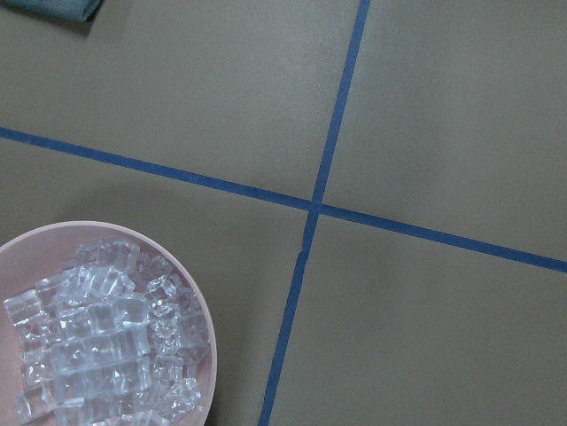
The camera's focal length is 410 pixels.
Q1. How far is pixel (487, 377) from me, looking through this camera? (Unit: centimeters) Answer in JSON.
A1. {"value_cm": 37.4}

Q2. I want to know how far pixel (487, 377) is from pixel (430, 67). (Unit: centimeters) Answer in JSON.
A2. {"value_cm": 29.9}

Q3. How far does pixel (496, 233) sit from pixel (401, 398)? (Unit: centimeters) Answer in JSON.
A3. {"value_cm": 17.7}

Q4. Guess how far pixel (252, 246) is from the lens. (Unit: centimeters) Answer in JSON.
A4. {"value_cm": 39.1}

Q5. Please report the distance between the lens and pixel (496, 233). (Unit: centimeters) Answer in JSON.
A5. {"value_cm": 38.8}

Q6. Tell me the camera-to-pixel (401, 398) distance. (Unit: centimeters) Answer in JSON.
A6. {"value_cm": 37.4}

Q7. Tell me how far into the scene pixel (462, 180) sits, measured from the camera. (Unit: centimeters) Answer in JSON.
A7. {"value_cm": 39.4}

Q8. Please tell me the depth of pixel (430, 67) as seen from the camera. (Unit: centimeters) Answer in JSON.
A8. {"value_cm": 40.6}

